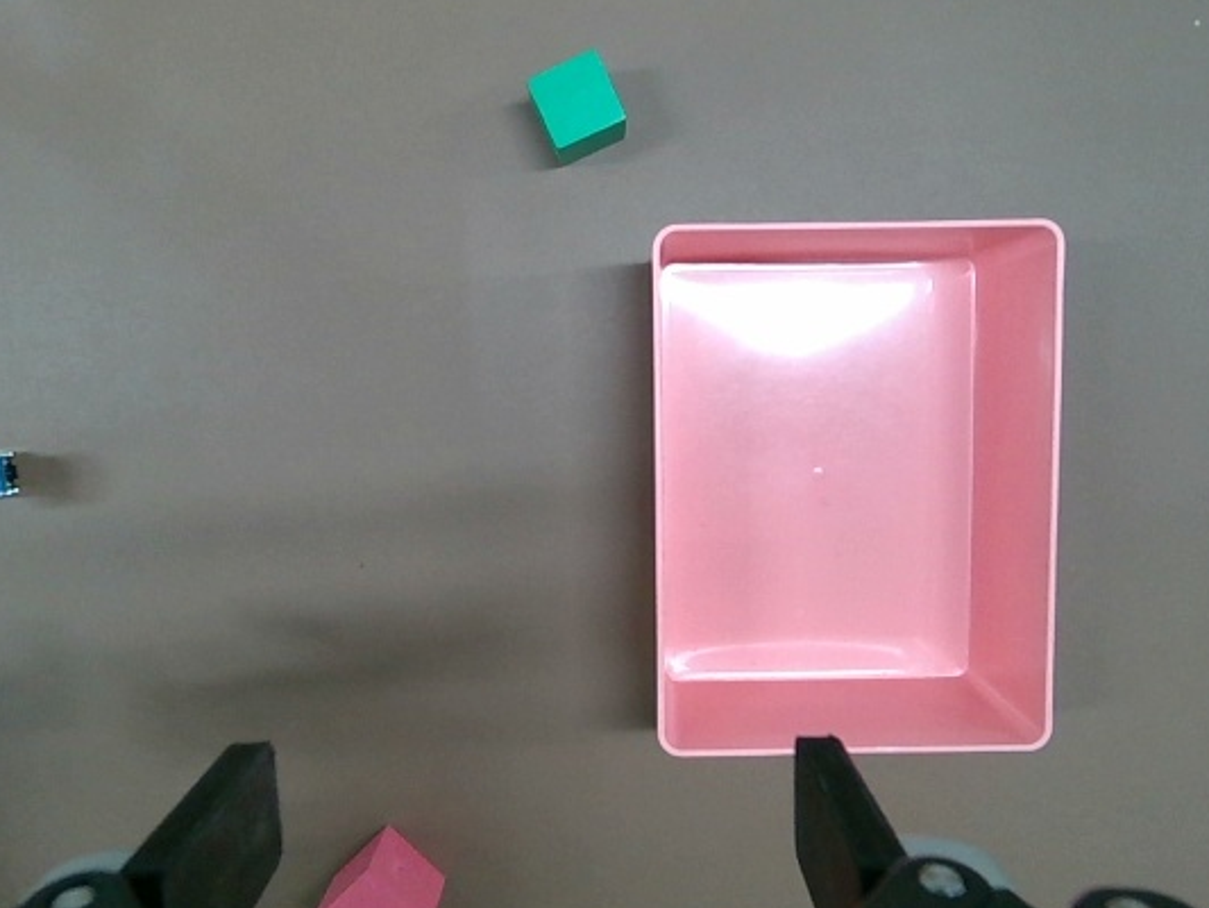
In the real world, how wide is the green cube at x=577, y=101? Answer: Approx. 4.7 centimetres.
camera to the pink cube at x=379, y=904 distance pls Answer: Approx. 58.7 centimetres.
